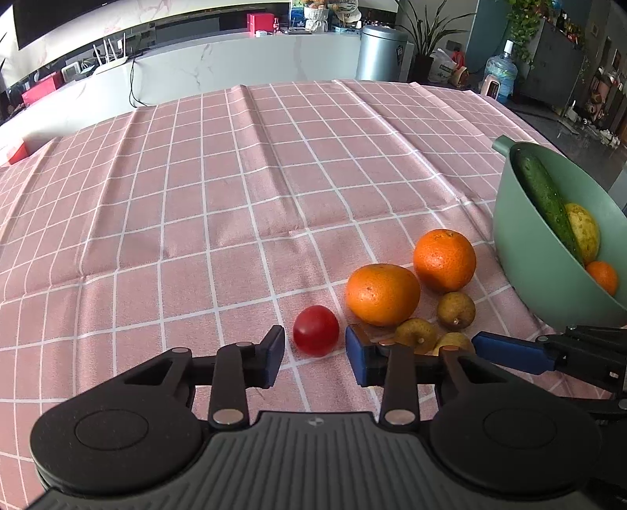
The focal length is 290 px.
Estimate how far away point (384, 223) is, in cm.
23.5
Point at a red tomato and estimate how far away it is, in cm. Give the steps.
Location: (316, 330)
Edge pixels: (314, 357), (317, 304)
Apparent size = √((317 − 314)² + (357 − 304)²) = 53 px
True size ≈ 3.0 cm
Distance = focal length × true size ÷ apparent size = 290 × 3.0 ÷ 53 = 16.4 cm
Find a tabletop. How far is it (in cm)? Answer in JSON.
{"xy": [235, 177], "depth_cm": 26.0}
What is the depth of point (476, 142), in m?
0.356
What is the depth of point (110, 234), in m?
0.208
